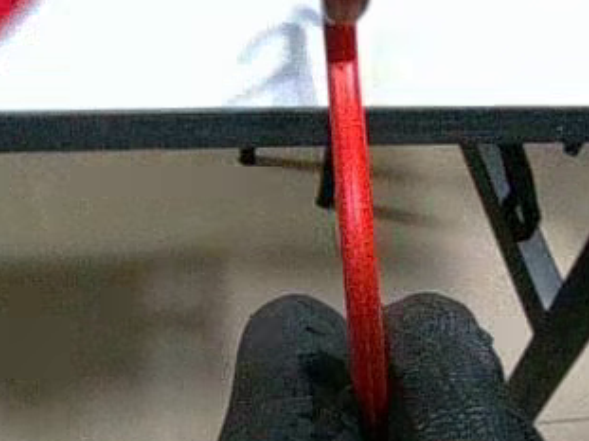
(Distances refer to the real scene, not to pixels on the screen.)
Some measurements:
[request] What distance separates the point at (0, 438) from the point at (133, 356)? Use a full sentence.
[reply] A straight line from the point at (0, 438) to the point at (133, 356) would be 7.2 in long.
[request] What distance separates the point at (19, 53) from the point at (444, 50)? Use a full sentence.
[reply] A straight line from the point at (19, 53) to the point at (444, 50) would be 5.6 in long.
[request] What distance separates the point at (523, 176) from the point at (440, 65)? Use a full sentence.
[reply] A straight line from the point at (523, 176) to the point at (440, 65) would be 12.0 in long.
